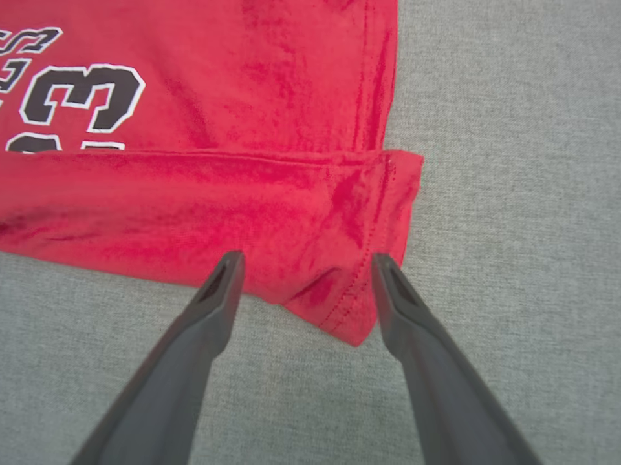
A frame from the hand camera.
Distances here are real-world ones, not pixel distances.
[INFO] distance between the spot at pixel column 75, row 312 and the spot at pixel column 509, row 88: 251 millimetres
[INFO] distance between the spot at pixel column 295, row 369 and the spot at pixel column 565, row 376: 113 millimetres
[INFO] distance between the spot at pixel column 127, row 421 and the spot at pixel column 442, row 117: 173 millimetres
